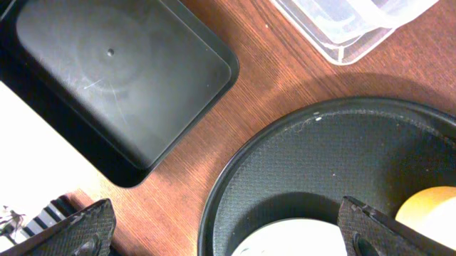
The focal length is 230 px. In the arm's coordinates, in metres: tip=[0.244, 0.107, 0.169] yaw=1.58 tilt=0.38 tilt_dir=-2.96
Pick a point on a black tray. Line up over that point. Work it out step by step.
Black tray: at (135, 66)
Where the gripper would land: (238, 144)
Offset right in the picture ≈ -0.121 m
Offset up in the picture ≈ 0.090 m
Picture right, in the arm's axes = (cos(yaw), sin(yaw)) = (cos(1.58), sin(1.58)) = (-0.009, 1.000)
Picture up, in the arm's axes = (-sin(yaw), cos(yaw)) = (-1.000, -0.009)
Move = offset right × picture right + offset up × picture up = -0.121 × (-0.009, 1.000) + 0.090 × (-1.000, -0.009) = (-0.089, -0.122) m
Goal = tip + move = (0.244, 0.107) + (-0.089, -0.122) = (0.155, -0.015) m
Distance to move = √((-0.089)² + (-0.122)²) = 0.151 m
Lined up already (within 0.02 m)? 0.151 ≥ 0.02, so no
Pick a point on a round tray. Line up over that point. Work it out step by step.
Round tray: at (361, 148)
Where the gripper would land: (238, 144)
Offset right in the picture ≈ 0.142 m
Offset up in the picture ≈ -0.001 m
Picture right, in the arm's axes = (cos(yaw), sin(yaw)) = (cos(1.58), sin(1.58)) = (-0.009, 1.000)
Picture up, in the arm's axes = (-sin(yaw), cos(yaw)) = (-1.000, -0.009)
Move = offset right × picture right + offset up × picture up = 0.142 × (-0.009, 1.000) + (-0.001) × (-1.000, -0.009) = (0.000, 0.142) m
Goal = tip + move = (0.244, 0.107) + (0.000, 0.142) = (0.244, 0.249) m
Distance to move = √(0.000² + 0.142²) = 0.142 m
Lined up already (within 0.02 m)? 0.142 ≥ 0.02, so no
